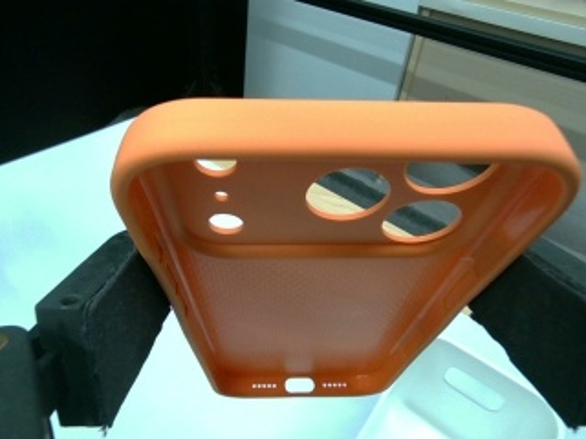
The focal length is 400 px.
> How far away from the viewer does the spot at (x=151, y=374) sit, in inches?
It's 13.5 inches away.
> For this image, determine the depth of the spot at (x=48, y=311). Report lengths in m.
It's about 0.061 meters away.
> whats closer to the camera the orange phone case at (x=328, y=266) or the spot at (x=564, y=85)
Going with the orange phone case at (x=328, y=266).
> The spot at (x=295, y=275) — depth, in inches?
The camera is 3.6 inches from the spot at (x=295, y=275).
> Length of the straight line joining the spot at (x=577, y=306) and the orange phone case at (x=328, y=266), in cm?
I get 4.5 centimeters.
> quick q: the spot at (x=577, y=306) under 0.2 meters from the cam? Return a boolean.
True
